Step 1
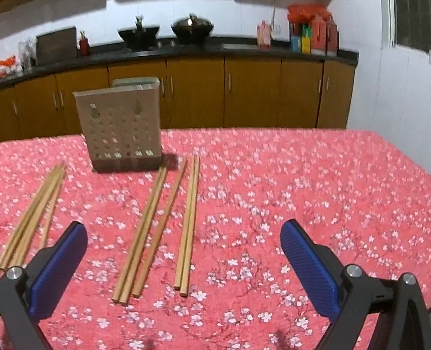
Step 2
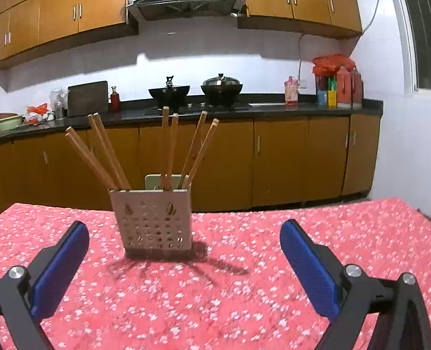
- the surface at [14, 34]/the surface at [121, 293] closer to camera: The surface at [121, 293].
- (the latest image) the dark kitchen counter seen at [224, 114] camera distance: 144 centimeters.
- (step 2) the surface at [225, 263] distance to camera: 39 centimeters.
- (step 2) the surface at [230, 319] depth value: 27 centimeters.
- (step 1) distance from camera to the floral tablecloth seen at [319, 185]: 36 centimeters.
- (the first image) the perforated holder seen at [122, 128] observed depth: 33 centimeters.
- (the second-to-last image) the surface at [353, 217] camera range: 29 centimeters.
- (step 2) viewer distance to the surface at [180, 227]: 37 centimeters.
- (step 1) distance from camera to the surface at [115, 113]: 31 centimeters.
